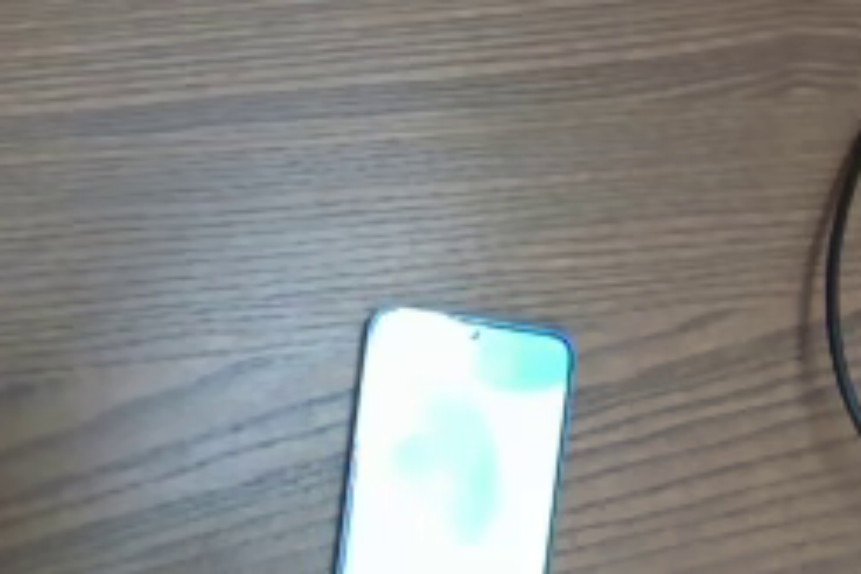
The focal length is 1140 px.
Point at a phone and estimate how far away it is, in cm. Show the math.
Pixel: (463, 379)
Edges: (339, 529), (548, 554)
Apparent size = √((548 - 339)² + (554 - 529)²) = 210 px
Physical size ≈ 7.5 cm
Distance = focal length × physical size / apparent size = 1140 × 7.5 / 210 = 40.7 cm
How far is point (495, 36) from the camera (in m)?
0.416
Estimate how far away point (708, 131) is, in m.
0.427
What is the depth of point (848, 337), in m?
0.434
